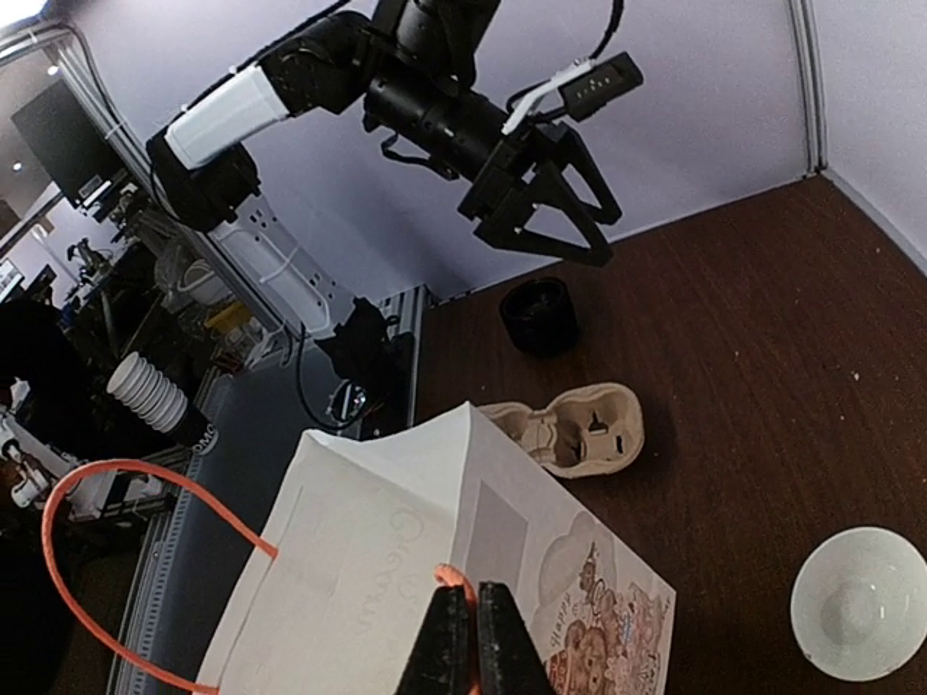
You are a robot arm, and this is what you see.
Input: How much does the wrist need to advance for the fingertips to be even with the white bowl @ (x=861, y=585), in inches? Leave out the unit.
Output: 4.4
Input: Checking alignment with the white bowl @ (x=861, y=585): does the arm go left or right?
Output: right
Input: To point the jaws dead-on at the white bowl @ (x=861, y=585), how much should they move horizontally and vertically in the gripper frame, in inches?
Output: 12.3 to the right, then 8.0 down
